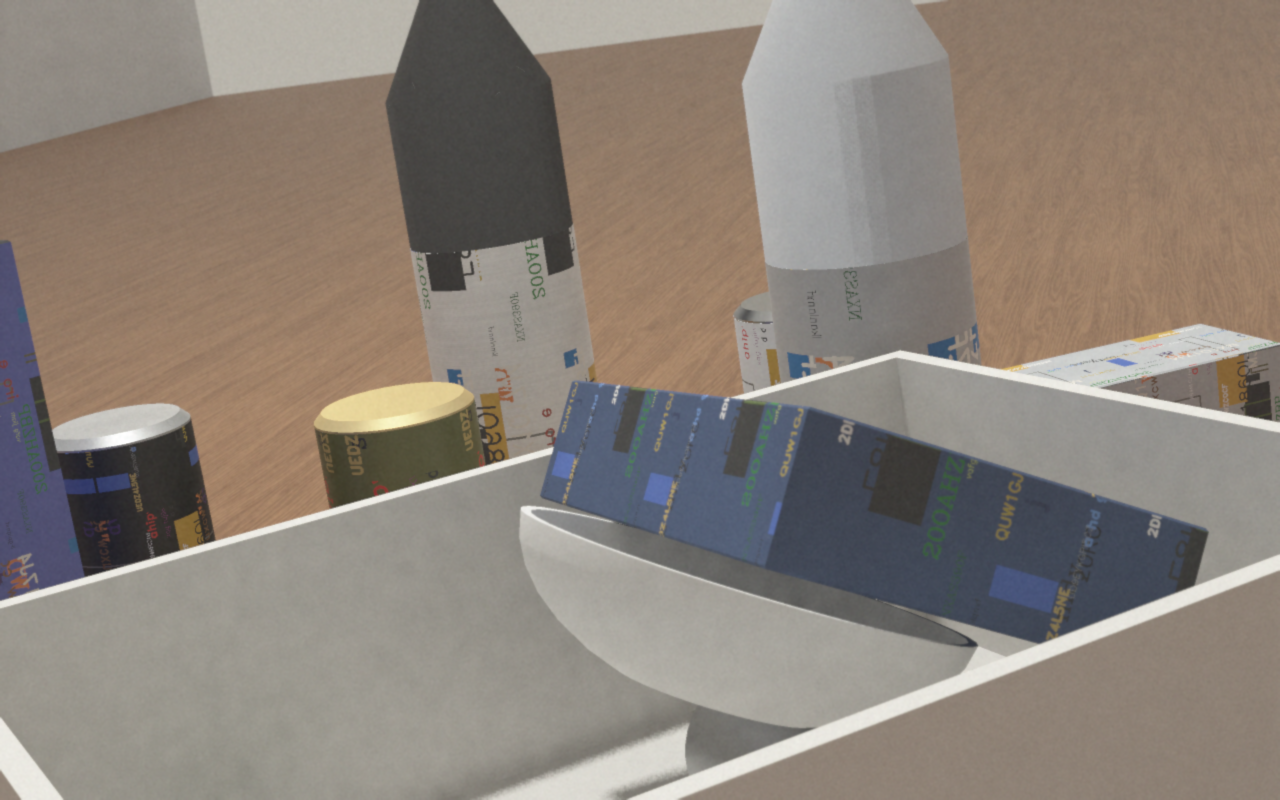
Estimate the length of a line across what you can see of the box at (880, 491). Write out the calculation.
Actual size ≈ 4.3 cm
Edge pixels: (852, 592), (897, 433)
Apparent size = √((897 − 852)² + (592 − 433)²) = 165 px
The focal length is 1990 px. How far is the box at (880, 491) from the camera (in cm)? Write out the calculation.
Distance = focal length × actual size ÷ apparent size = 1990 × 4.3 ÷ 165 = 51.9 cm
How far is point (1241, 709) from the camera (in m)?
0.516
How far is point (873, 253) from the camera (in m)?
0.822
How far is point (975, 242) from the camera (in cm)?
170.7
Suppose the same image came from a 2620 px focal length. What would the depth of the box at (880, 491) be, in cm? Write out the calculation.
Distance = focal length × actual size ÷ apparent size = 2620 × 4.3 ÷ 165 = 68.3 cm
